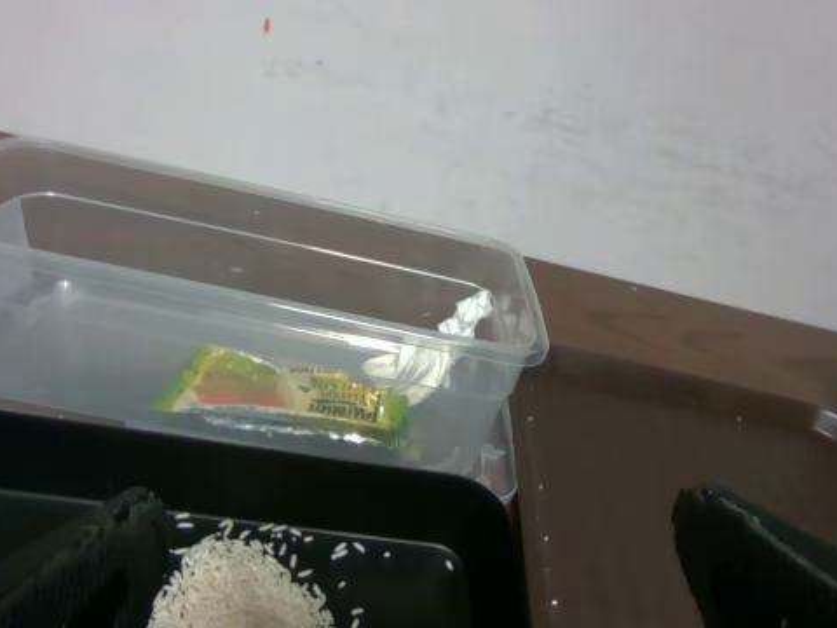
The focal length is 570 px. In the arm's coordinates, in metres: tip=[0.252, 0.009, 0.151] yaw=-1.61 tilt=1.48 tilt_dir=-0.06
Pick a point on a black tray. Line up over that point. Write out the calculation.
Black tray: pixel (377, 498)
Going straight down, the gripper lands: below the image
Error right in the image ≈ 0.015 m
Error up in the image ≈ 0.125 m
Image right, in the arm's axes = (cos(yaw), sin(yaw)) = (cos(-1.61), sin(-1.61)) = (-0.039, -0.999)
Image up, in the arm's axes = (-sin(yaw), cos(yaw)) = (0.999, -0.039)
Move = error right × image right + error up × image up = 0.015 × (-0.039, -0.999) + 0.125 × (0.999, -0.039) = (0.124, -0.020) m
Goal = tip + move = (0.252, 0.009) + (0.124, -0.020) = (0.376, -0.011) m
Distance to move = √(0.124² + (-0.020)²) = 0.126 m
Lined up before moving (within 0.02 m)? 0.126 ≥ 0.02, so no
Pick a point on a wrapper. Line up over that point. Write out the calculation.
Wrapper: pixel (292, 393)
Going straight down, the gripper lands: below the image
Error right in the image ≈ -0.037 m
Error up in the image ≈ 0.166 m
Image right, in the arm's axes = (cos(yaw), sin(yaw)) = (cos(-1.61), sin(-1.61)) = (-0.039, -0.999)
Image up, in the arm's axes = (-sin(yaw), cos(yaw)) = (0.999, -0.039)
Move = error right × image right + error up × image up = -0.037 × (-0.039, -0.999) + 0.166 × (0.999, -0.039) = (0.167, 0.030) m
Goal = tip + move = (0.252, 0.009) + (0.167, 0.030) = (0.419, 0.039) m
Distance to move = √(0.167² + 0.030²) = 0.170 m
Lined up before moving (within 0.02 m)? 0.170 ≥ 0.02, so no
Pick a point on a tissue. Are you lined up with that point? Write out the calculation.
Tissue: pixel (476, 314)
Going straight down, the gripper lands: below the image
Error right in the image ≈ 0.065 m
Error up in the image ≈ 0.254 m
Image right, in the arm's axes = (cos(yaw), sin(yaw)) = (cos(-1.61), sin(-1.61)) = (-0.039, -0.999)
Image up, in the arm's axes = (-sin(yaw), cos(yaw)) = (0.999, -0.039)
Move = error right × image right + error up × image up = 0.065 × (-0.039, -0.999) + 0.254 × (0.999, -0.039) = (0.251, -0.075) m
Goal = tip + move = (0.252, 0.009) + (0.251, -0.075) = (0.503, -0.066) m
Distance to move = √(0.251² + (-0.075)²) = 0.262 m
Lined up (within 0.02 m)? 0.262 ≥ 0.02, so no
